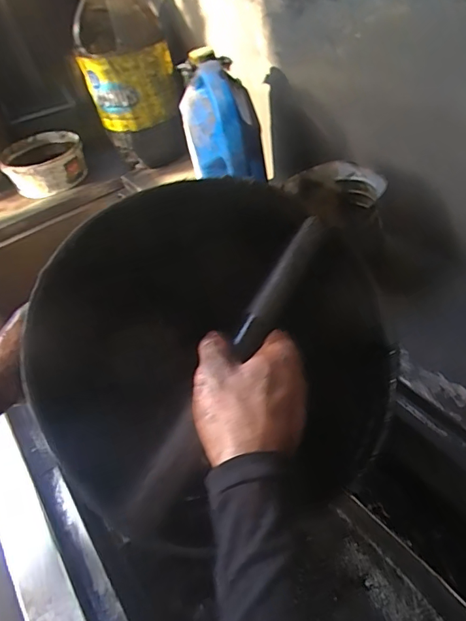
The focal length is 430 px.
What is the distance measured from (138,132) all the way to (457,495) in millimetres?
962

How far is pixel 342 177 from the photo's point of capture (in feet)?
2.229

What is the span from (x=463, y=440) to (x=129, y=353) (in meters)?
0.453

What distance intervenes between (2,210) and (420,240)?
95.8 cm

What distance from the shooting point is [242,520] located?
0.237 m

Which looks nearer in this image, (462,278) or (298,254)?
(298,254)

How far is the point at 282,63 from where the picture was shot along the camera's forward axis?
763mm

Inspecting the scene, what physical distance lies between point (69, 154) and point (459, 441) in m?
1.025

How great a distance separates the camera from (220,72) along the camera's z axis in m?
0.648

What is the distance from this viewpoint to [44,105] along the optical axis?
4.102ft

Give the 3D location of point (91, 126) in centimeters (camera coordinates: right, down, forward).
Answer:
(-37.5, -49.1, 114.2)

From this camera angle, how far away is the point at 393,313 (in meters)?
0.688

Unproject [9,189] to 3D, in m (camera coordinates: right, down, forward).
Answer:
(-0.575, -0.314, 1.125)

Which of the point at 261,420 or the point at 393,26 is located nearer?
the point at 261,420

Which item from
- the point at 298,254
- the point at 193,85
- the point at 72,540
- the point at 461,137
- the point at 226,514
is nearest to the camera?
the point at 226,514

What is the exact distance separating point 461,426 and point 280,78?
26.26 inches

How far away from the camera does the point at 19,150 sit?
3.758ft

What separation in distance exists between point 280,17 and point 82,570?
2.804 ft

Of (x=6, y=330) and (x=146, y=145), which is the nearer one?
(x=6, y=330)

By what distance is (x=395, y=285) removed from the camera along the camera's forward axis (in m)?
0.689

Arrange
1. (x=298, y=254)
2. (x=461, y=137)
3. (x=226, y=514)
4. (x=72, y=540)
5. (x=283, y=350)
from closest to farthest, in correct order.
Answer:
(x=226, y=514) → (x=283, y=350) → (x=298, y=254) → (x=72, y=540) → (x=461, y=137)

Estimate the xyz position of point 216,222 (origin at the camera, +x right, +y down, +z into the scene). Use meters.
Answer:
(-0.019, -0.104, 0.506)

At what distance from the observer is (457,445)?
0.535 metres
